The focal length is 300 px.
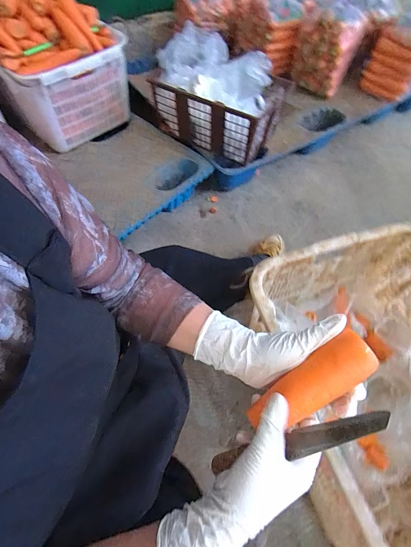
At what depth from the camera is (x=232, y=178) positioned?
3.643 ft

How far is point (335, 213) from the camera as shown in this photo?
114.9 cm

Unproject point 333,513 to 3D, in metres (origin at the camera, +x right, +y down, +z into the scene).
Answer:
(0.238, 0.447, 0.550)

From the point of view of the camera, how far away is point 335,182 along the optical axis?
4.226 ft

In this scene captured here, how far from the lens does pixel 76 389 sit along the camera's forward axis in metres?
0.272

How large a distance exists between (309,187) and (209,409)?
972 mm

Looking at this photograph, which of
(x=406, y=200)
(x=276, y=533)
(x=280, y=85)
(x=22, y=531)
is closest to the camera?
(x=22, y=531)

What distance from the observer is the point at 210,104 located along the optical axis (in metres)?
0.959

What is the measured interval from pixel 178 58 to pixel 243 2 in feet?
2.088

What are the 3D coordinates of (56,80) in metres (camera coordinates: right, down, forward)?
(-0.450, -0.583, 0.890)

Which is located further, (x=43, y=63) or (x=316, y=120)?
(x=316, y=120)

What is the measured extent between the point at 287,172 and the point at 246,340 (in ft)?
3.738

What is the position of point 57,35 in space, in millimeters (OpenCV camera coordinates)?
(-448, -724, 895)

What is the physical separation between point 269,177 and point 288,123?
0.756ft

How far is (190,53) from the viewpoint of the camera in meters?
1.028

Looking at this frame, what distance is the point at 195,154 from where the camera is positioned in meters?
1.130

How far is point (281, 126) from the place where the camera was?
1.226m

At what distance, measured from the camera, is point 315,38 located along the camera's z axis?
120.4 centimetres

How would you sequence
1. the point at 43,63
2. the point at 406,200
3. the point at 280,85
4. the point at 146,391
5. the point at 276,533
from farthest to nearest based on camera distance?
the point at 406,200
the point at 280,85
the point at 43,63
the point at 276,533
the point at 146,391

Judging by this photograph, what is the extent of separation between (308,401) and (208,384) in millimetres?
587

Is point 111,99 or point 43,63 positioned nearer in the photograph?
point 43,63

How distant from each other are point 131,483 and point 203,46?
4.046 ft

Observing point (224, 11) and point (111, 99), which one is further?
point (224, 11)
